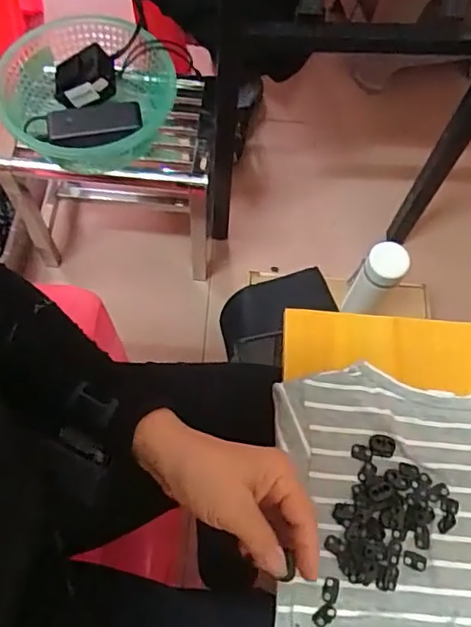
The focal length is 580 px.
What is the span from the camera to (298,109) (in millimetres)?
1310

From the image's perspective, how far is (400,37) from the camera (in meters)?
0.694

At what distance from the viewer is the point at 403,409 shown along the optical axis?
0.516m

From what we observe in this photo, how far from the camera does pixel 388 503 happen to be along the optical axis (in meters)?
0.481

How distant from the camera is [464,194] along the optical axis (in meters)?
1.268

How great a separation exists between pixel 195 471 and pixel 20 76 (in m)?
0.723

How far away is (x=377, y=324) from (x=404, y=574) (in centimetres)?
21.5

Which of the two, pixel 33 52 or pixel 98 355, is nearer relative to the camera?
pixel 98 355

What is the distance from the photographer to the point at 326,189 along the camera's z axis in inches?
48.34

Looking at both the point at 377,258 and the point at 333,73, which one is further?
the point at 333,73

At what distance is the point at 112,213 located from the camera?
1.137 metres

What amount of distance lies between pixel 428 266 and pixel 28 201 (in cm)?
82.7

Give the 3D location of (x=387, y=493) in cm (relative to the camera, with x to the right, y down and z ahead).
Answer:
(12.4, 14.7, 47.9)

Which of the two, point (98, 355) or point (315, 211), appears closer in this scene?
point (98, 355)

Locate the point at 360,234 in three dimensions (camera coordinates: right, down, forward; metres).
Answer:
(0.256, -0.162, 1.191)

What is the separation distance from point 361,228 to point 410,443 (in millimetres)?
756

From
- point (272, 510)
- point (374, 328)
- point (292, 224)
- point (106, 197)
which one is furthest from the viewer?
point (292, 224)

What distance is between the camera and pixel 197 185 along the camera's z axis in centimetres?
85.0

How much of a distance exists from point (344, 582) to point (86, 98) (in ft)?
2.303

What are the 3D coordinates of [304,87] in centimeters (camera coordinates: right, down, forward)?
(15.4, -50.6, 129.3)

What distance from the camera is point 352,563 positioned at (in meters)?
0.462

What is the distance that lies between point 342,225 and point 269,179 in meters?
0.186

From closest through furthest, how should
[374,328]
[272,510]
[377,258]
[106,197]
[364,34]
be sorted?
[272,510] < [374,328] < [364,34] < [377,258] < [106,197]
